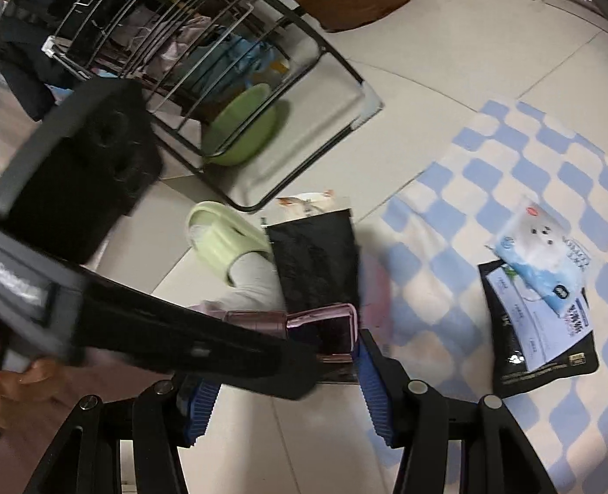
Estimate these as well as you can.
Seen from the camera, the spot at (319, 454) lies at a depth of 0.308 m.
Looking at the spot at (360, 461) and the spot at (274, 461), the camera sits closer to the spot at (360, 461).
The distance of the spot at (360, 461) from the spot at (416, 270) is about 0.277 m.
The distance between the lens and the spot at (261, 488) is 0.325 m.
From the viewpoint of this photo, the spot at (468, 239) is 0.312 m away.
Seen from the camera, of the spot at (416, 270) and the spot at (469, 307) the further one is the spot at (416, 270).
